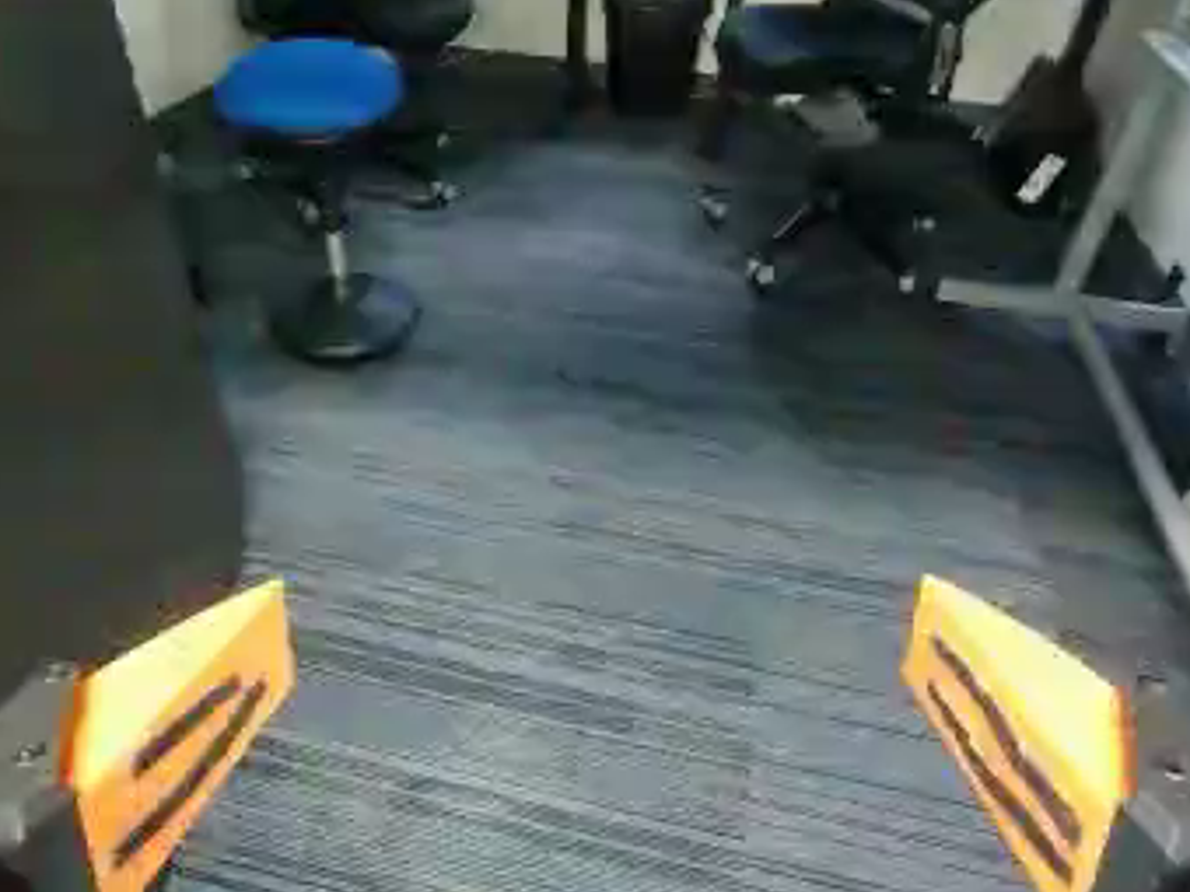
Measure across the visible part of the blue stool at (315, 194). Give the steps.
True span ≈ 60.8 cm
Edge pixels: (304, 39), (328, 363)
Span in pixels = √((328 − 304)² + (363 − 39)²) = 325 px
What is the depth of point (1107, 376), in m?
1.649
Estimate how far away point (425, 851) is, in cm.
99.5
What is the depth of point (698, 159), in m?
2.728
